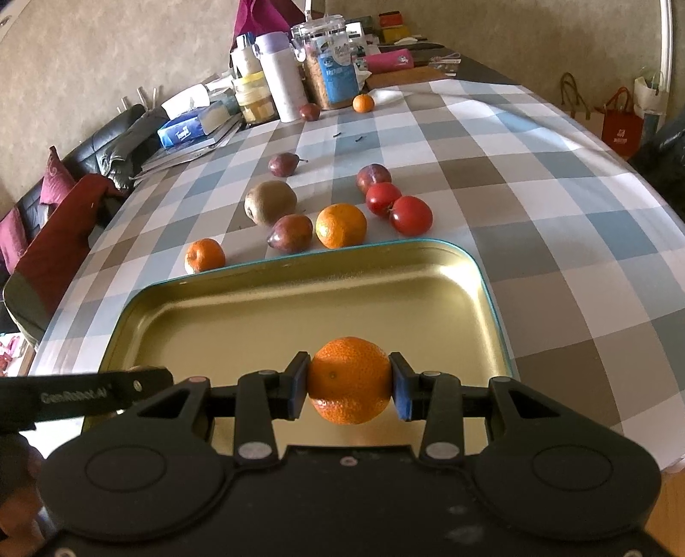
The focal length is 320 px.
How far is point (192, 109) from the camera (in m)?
0.60
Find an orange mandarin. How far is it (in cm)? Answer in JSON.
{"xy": [349, 386], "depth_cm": 11.7}
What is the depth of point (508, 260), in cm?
23.1
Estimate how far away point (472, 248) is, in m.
0.25
